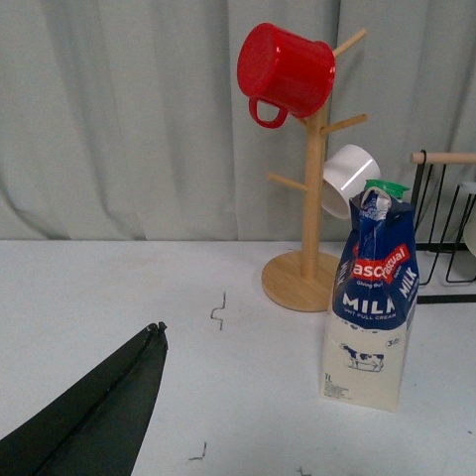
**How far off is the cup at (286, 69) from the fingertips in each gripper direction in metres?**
0.007 meters left, 0.029 meters up, 0.301 meters forward

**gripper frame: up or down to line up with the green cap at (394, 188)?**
down

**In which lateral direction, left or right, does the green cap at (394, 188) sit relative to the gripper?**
right

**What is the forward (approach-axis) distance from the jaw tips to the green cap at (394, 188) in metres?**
0.204 meters

